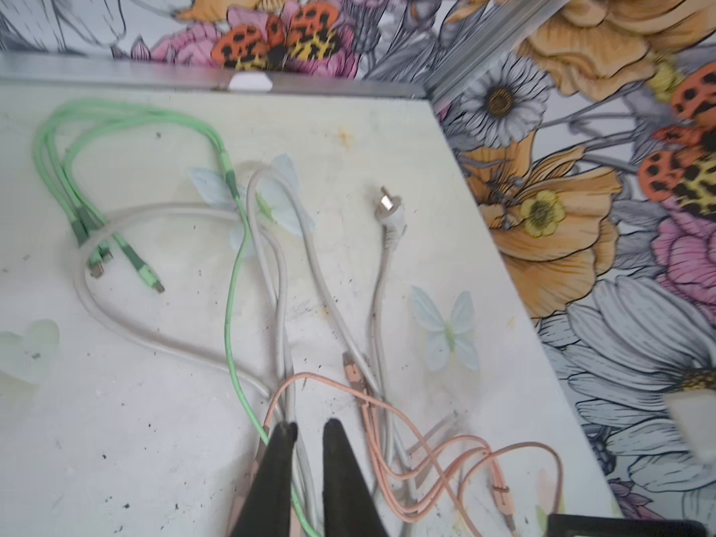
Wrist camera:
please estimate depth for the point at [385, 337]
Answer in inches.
13.3 inches.

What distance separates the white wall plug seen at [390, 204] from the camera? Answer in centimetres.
36.0 centimetres.

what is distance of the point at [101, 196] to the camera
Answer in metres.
0.214 metres.

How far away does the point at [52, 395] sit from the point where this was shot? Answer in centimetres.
17.4 centimetres.

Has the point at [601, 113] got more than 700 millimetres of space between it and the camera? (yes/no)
No.

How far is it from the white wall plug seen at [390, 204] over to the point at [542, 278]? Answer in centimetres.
32.5 centimetres.

